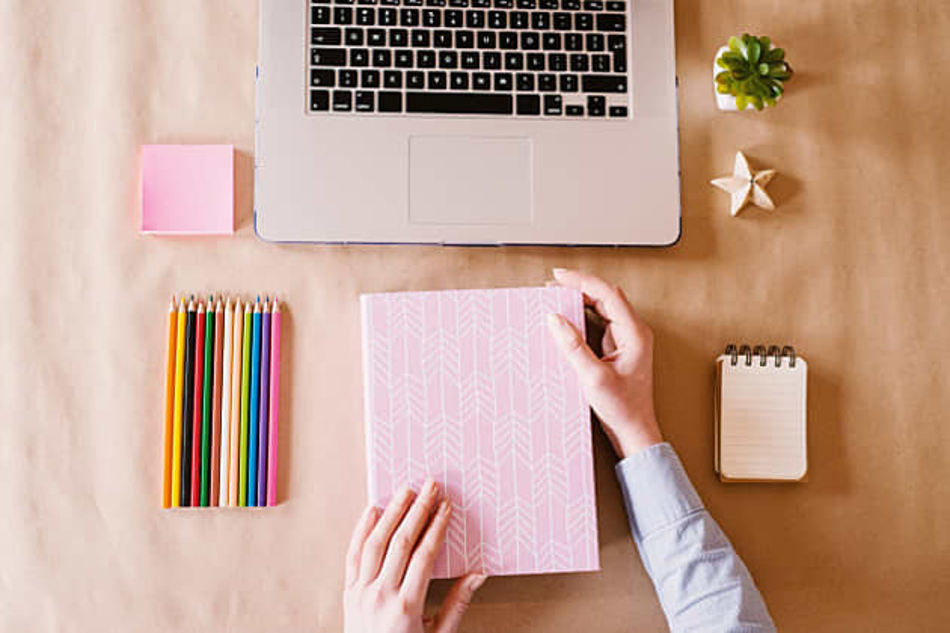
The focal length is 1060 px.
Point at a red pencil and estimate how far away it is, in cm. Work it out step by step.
Location: (217, 403)
Edge pixels: (214, 504), (219, 297)
Size in pixels = √((219 - 214)² + (504 - 297)²) = 207 px
Actual size ≈ 17.2 cm
Distance = focal length × actual size / size in pixels = 1060 × 17.2 / 207 = 88.1 cm
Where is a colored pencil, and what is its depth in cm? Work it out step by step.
Location: (169, 409)
Edge pixels: (165, 507), (172, 296)
Size in pixels = √((172 - 165)² + (507 - 296)²) = 211 px
Actual size ≈ 17.7 cm
Distance = focal length × actual size / size in pixels = 1060 × 17.7 / 211 = 88.9 cm
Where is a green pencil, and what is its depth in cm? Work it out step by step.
Location: (207, 406)
Edge pixels: (204, 507), (210, 297)
Size in pixels = √((210 - 204)² + (507 - 297)²) = 210 px
Actual size ≈ 17.5 cm
Distance = focal length × actual size / size in pixels = 1060 × 17.5 / 210 = 88.3 cm
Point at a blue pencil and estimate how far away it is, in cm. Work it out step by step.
Location: (254, 406)
Edge pixels: (251, 505), (258, 297)
Size in pixels = √((258 - 251)² + (505 - 297)²) = 208 px
Actual size ≈ 17.4 cm
Distance = focal length × actual size / size in pixels = 1060 × 17.4 / 208 = 88.7 cm
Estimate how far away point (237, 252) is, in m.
0.909
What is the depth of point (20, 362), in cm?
89.7
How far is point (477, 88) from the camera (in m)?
0.895
